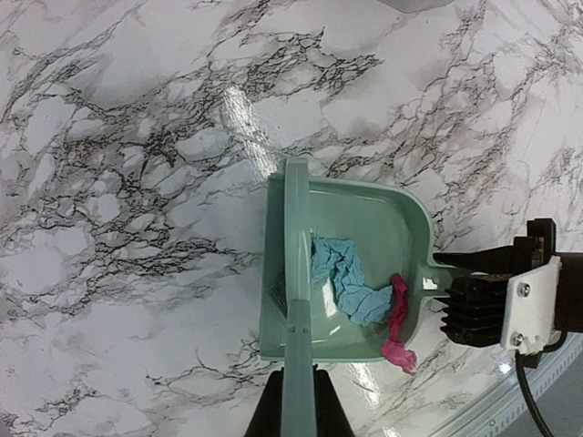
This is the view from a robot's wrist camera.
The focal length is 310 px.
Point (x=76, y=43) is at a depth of 186 mm.
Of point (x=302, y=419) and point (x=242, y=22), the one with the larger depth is point (x=242, y=22).
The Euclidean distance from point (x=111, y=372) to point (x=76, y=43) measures 291 mm.
